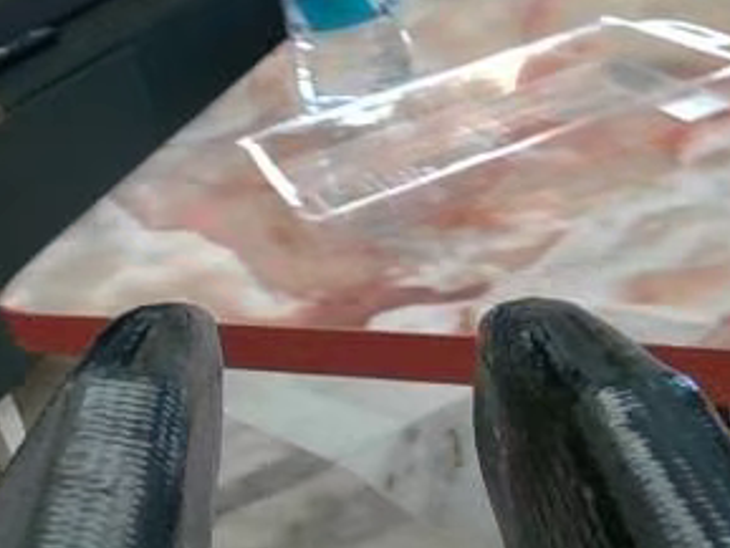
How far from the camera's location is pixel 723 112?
0.404 meters

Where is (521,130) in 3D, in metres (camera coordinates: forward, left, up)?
(0.426, -0.063, 0.059)

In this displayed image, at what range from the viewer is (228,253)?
38.3 cm

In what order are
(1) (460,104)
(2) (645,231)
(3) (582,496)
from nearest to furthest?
(3) (582,496)
(2) (645,231)
(1) (460,104)

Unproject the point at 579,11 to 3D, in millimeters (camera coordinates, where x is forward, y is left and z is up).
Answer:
(553, -113, 140)

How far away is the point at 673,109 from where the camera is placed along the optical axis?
1.357 ft

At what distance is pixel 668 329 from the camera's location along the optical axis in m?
0.291

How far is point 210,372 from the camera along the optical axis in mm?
84

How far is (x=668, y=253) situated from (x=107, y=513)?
28.6 centimetres

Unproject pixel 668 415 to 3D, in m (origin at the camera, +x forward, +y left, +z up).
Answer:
(0.072, -0.021, -0.010)

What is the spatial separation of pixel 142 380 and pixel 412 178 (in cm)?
33.9

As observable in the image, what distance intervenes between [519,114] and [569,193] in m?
0.078

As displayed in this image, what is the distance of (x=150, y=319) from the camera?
85 mm

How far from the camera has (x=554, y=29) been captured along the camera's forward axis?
0.536 meters

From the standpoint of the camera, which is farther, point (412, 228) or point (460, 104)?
point (460, 104)

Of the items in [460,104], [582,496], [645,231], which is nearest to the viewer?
[582,496]

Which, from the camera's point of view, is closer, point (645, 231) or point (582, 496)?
point (582, 496)

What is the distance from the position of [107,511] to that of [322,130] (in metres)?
0.411

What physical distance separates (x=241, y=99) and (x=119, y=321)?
0.465m

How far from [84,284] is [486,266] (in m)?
0.156

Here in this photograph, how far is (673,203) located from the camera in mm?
351

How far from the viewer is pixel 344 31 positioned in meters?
0.447
